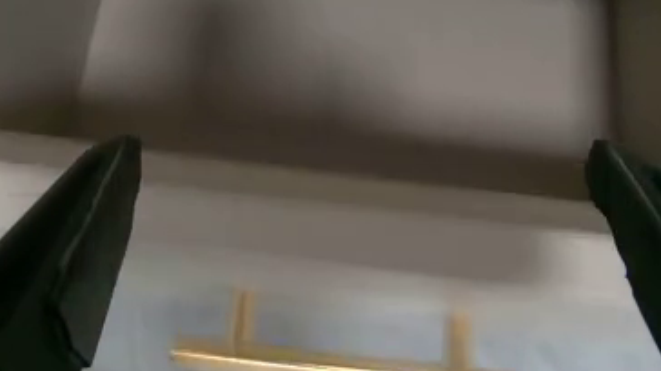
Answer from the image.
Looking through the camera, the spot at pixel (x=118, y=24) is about 357 millimetres away.
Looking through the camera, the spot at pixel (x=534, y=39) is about 370 millimetres away.
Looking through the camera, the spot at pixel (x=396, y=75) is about 364 millimetres away.
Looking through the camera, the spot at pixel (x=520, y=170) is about 358 millimetres away.
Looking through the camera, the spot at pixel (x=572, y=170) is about 357 millimetres away.
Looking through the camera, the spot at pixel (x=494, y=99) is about 364 millimetres away.
